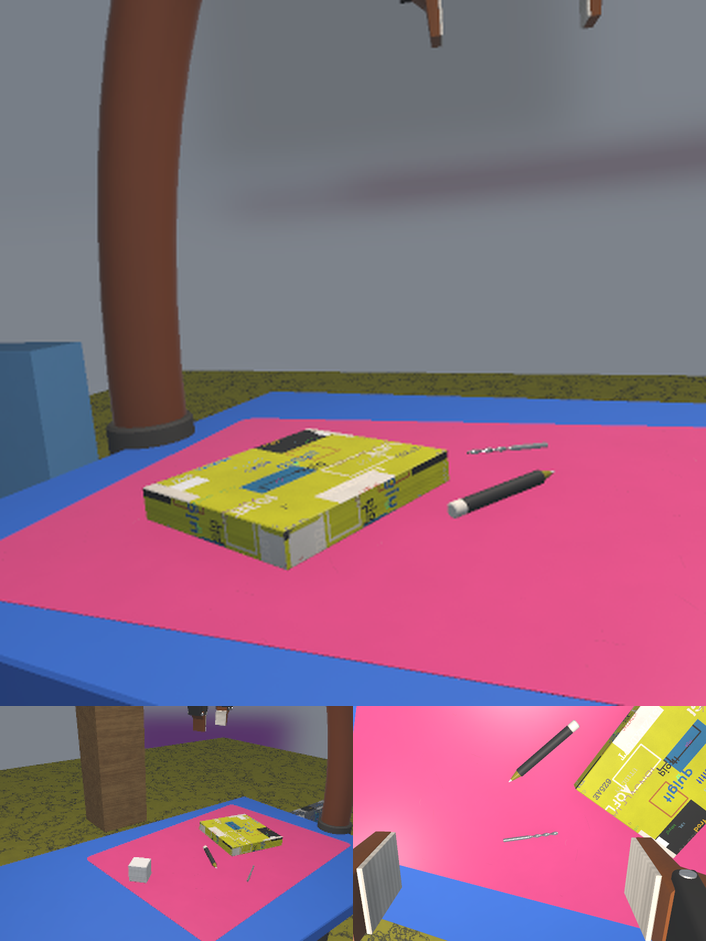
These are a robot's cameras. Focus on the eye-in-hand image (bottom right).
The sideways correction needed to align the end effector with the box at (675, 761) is 16.5 centimeters to the right.
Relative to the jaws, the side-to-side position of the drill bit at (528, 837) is 0.5 centimeters to the right.
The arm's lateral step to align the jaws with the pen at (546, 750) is 2.3 centimeters to the right.
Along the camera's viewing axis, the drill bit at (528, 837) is 45.7 centimeters out.
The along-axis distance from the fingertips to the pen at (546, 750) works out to 29.3 centimeters.
